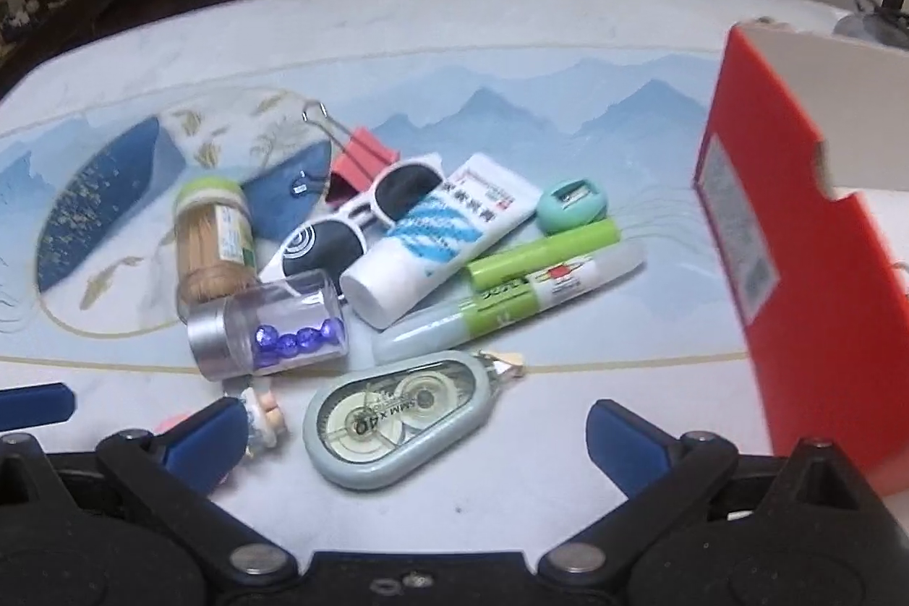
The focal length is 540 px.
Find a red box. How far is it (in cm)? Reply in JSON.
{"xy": [815, 284], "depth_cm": 17.0}
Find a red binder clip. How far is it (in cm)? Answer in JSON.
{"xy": [363, 154], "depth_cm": 31.7}
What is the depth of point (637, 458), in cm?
10.0
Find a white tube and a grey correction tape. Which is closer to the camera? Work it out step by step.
White tube: pixel (439, 237), depth ~ 26.3 cm
Grey correction tape: pixel (403, 418), depth ~ 22.4 cm
Depths: 22.4 < 26.3
Closer to the camera: grey correction tape
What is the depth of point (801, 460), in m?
0.073
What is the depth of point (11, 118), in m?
0.512
